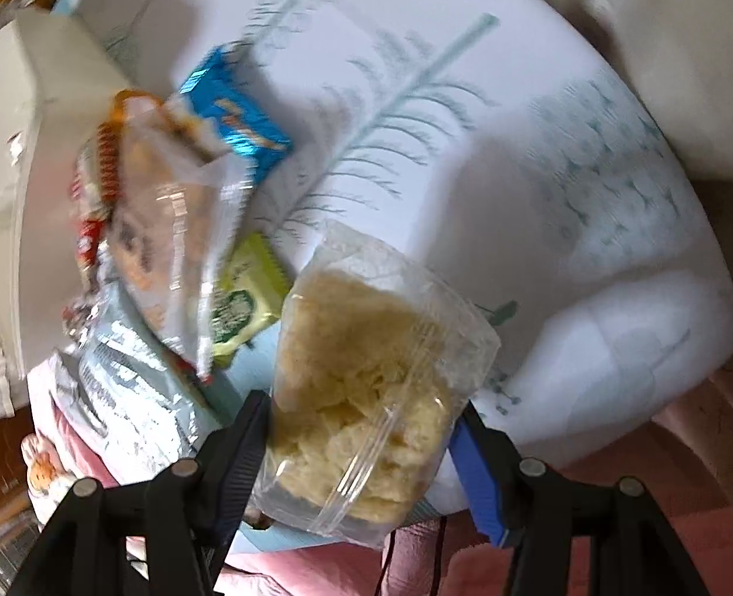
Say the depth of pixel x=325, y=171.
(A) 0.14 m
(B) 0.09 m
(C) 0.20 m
(A)
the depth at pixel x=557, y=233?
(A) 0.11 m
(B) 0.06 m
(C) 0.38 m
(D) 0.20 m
(A)
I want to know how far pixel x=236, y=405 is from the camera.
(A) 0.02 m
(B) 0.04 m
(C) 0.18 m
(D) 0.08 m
(C)
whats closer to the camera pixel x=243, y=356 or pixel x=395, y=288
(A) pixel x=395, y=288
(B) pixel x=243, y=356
(A)
